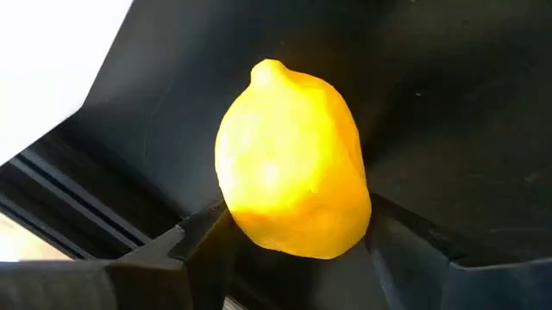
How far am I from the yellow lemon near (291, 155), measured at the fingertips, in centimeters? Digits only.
4.2
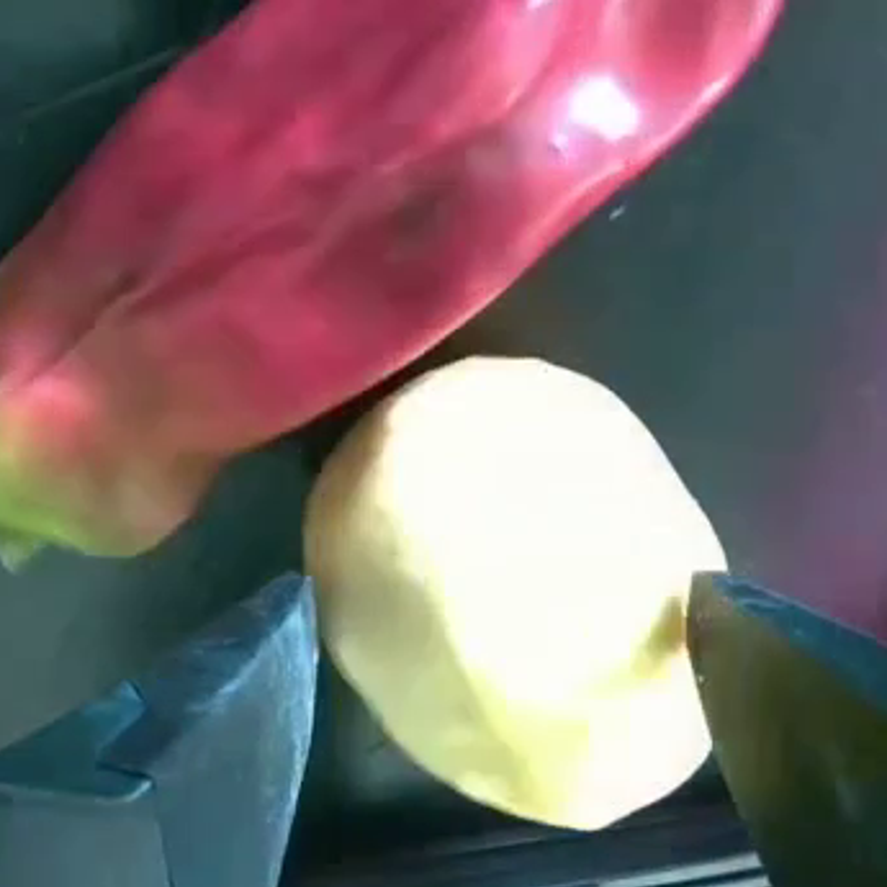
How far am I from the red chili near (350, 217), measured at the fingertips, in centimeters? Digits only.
5.4
